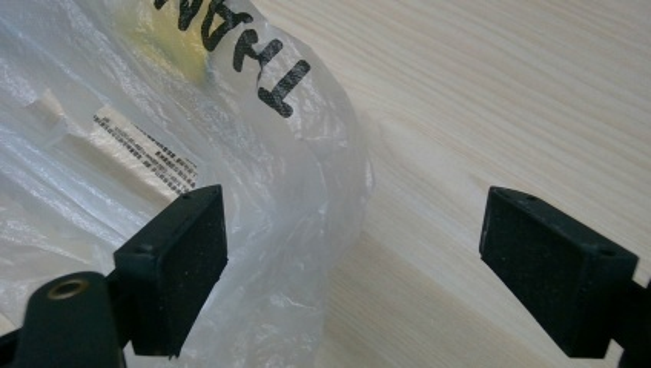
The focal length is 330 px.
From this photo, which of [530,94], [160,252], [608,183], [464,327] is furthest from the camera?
[530,94]

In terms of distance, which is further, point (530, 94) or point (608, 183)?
point (530, 94)

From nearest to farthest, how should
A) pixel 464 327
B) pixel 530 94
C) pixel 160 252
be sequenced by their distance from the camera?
1. pixel 160 252
2. pixel 464 327
3. pixel 530 94

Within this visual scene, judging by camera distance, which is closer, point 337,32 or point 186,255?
point 186,255

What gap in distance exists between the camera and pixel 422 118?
22.8cm

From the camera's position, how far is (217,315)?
0.585 feet

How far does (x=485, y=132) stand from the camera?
0.733 feet

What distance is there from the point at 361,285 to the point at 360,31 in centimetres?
18.5

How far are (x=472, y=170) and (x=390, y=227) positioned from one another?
2.60 inches

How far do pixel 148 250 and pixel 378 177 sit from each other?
0.550ft

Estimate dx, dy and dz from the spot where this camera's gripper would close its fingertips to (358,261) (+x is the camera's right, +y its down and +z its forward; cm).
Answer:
(1.1, 3.7, 8.6)

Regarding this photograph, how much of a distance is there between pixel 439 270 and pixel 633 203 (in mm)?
131

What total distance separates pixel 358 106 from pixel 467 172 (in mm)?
85

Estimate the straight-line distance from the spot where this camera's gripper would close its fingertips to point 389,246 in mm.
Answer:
98

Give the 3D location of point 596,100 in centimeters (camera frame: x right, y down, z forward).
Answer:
(18.9, -5.9, 22.9)

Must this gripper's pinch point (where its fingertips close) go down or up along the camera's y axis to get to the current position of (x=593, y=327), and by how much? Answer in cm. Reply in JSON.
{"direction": "down", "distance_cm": 2.1}

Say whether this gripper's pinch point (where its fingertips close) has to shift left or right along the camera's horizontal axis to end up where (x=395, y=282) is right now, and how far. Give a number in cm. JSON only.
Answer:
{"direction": "right", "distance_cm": 3.3}

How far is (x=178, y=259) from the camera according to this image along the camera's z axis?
70mm

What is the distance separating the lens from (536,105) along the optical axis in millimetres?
229

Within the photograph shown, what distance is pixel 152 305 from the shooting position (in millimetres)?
65

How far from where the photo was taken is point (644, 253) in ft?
0.645

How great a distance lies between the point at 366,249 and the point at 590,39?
23.1 cm

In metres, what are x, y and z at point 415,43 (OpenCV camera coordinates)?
(0.068, -0.106, 0.248)

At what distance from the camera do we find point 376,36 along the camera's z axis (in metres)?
0.251

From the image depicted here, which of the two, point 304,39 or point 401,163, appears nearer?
point 401,163

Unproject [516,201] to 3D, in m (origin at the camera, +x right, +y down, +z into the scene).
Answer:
(0.049, 0.004, 0.085)

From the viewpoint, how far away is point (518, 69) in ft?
0.783
